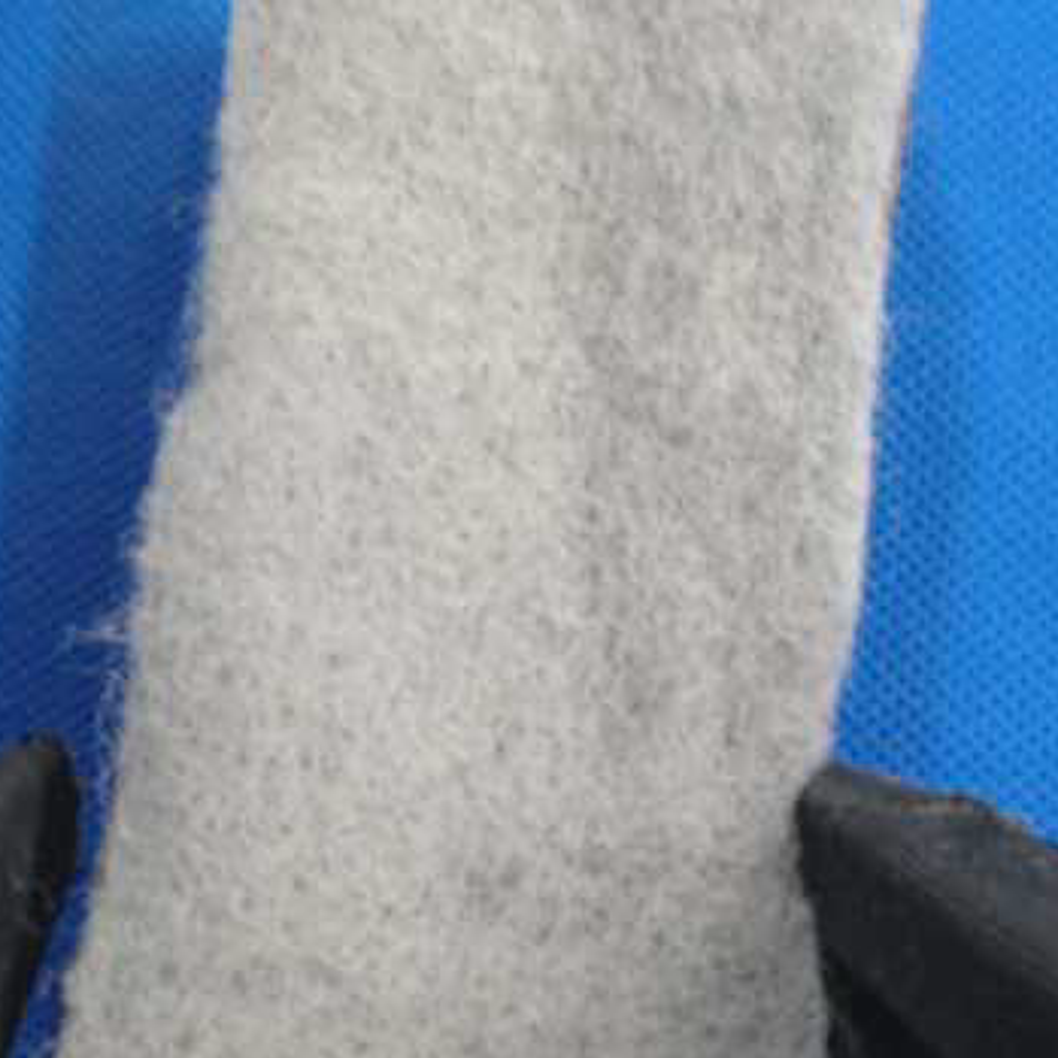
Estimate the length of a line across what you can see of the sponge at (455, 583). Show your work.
Actual size ≈ 4.6 cm
Edge pixels: (138, 556), (854, 618)
Apparent size = √((854 − 138)² + (618 − 556)²) = 719 px
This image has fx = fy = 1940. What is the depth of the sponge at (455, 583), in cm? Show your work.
Depth = focal length × actual size / apparent size = 1940 × 4.6 / 719 = 12.4 cm
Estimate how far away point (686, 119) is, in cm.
12.3
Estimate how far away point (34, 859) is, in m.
0.156
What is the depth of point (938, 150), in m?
0.160
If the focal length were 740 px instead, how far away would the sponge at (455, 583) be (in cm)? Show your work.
Depth = focal length × actual size / apparent size = 740 × 4.6 / 719 = 4.7 cm
